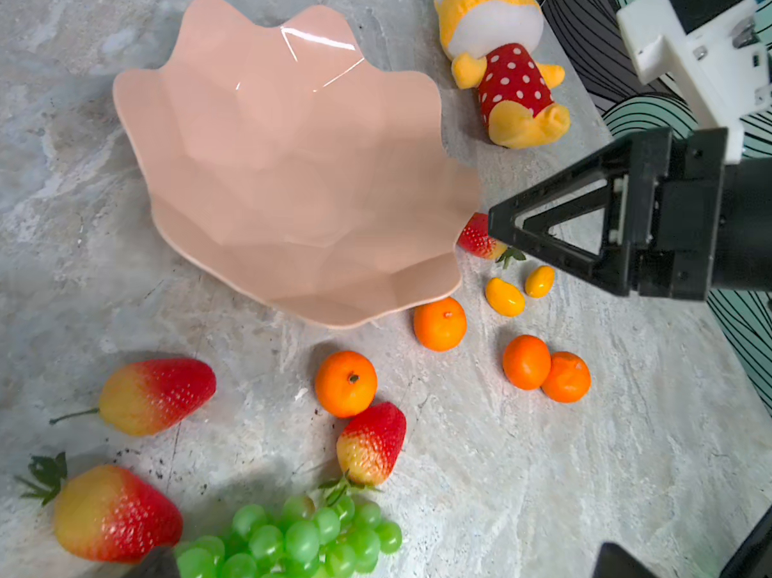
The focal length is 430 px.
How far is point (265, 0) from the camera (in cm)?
41.3
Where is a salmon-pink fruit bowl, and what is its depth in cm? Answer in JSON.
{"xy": [294, 167], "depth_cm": 35.4}
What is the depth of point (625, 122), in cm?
64.7
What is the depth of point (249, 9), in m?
0.400
